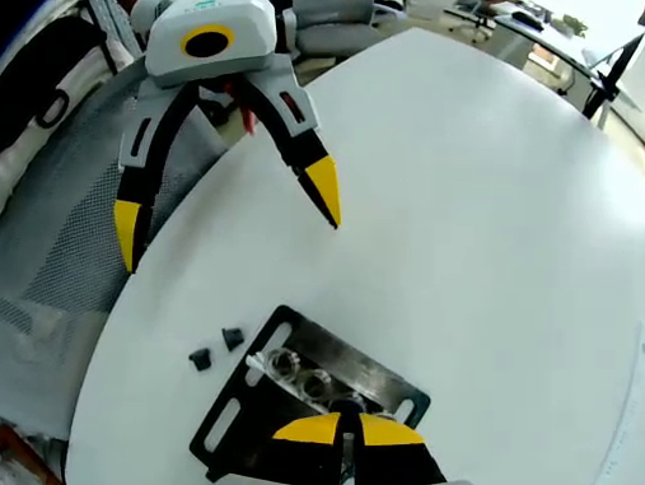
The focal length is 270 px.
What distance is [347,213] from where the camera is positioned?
24.2 cm

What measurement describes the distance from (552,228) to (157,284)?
42.5 centimetres

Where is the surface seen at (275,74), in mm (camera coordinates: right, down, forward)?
(-34, -118, 160)

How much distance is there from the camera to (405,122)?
29.5cm

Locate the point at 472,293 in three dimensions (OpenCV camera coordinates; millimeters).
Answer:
(128, 40, 202)

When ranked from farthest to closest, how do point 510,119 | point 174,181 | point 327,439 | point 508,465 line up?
point 510,119 > point 174,181 > point 508,465 > point 327,439

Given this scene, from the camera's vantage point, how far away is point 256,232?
0.789 ft

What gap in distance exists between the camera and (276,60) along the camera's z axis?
0.156 metres

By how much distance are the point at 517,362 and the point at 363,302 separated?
0.149 meters

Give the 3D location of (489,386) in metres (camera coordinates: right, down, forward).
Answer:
(0.136, 0.113, 0.166)

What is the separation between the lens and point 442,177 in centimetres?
25.6

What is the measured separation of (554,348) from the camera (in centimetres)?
17.1

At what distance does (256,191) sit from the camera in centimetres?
26.1

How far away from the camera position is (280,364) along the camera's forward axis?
146 mm

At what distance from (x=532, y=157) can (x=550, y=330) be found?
23.3 centimetres

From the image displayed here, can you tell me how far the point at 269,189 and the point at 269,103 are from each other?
4.20 inches

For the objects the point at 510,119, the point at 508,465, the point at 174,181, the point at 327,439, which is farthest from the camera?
the point at 510,119

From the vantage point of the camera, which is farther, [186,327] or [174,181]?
[174,181]

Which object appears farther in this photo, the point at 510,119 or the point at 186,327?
the point at 510,119

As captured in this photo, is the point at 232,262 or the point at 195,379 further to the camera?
the point at 232,262

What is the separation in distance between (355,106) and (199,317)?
29.6 cm

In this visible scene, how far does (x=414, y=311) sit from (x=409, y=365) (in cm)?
4.4

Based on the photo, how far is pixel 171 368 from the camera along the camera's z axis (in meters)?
0.192
